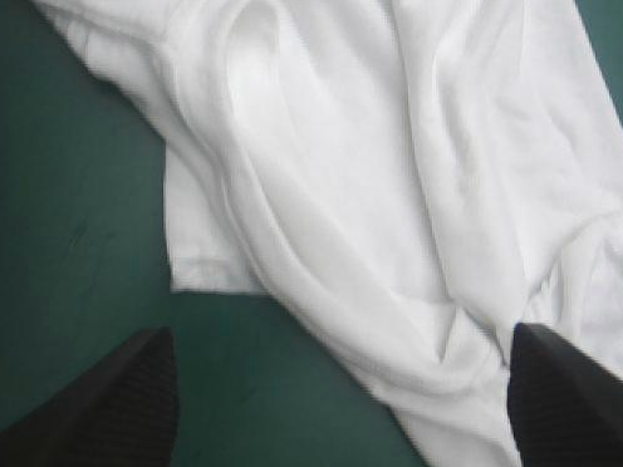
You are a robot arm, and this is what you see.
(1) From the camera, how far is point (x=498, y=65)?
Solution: Approx. 0.316 metres.
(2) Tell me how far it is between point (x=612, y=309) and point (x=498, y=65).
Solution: Approx. 0.139 metres.
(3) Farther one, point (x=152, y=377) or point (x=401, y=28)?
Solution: Point (x=401, y=28).
